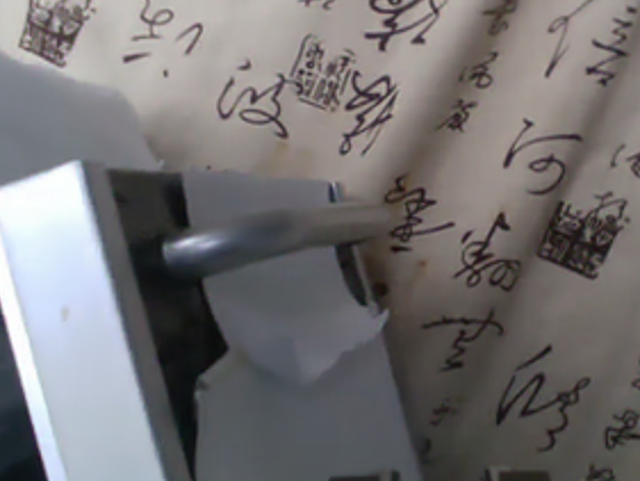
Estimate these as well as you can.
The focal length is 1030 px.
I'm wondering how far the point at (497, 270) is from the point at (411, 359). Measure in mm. 61mm
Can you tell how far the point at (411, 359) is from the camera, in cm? 50.4cm
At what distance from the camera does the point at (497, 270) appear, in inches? 19.3in
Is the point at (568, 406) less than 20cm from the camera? nope
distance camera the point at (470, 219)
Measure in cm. 49.3cm
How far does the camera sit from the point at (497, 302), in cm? 49.1cm
